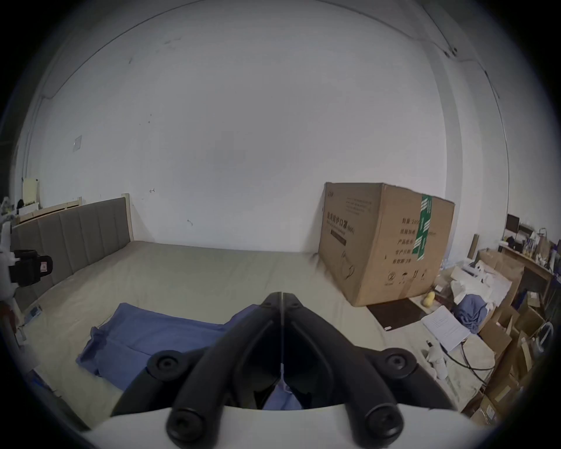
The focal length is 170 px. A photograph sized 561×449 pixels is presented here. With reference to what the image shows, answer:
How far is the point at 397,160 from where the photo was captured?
3.490 ft

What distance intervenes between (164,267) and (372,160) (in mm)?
1523

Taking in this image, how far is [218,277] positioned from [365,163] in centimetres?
120.0

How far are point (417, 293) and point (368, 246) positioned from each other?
47.3 cm

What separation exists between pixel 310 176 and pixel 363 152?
0.459 metres

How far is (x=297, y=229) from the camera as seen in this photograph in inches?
45.03

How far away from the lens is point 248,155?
100.2cm

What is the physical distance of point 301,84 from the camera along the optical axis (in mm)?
892

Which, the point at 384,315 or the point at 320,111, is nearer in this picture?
the point at 384,315

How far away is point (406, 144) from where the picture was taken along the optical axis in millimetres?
1029

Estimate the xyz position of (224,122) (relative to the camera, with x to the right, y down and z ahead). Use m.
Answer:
(-0.368, -0.674, 0.931)

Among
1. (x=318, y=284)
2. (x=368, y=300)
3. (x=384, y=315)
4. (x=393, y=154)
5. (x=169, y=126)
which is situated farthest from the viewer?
(x=393, y=154)

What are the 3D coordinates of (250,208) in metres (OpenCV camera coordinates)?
(-0.194, -0.108, 1.085)

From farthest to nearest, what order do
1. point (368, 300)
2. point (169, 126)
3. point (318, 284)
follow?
point (169, 126) → point (318, 284) → point (368, 300)

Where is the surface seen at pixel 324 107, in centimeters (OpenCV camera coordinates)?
(30.9, -81.7, 94.4)

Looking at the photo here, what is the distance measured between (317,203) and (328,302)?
67.9 centimetres

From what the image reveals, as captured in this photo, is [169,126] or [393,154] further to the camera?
[393,154]

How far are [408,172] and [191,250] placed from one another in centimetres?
178.3

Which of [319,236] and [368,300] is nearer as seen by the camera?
[368,300]

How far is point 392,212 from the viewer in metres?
0.504

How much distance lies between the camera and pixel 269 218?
1.111m

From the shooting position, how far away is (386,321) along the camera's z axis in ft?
1.586

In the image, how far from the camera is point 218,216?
1.078m
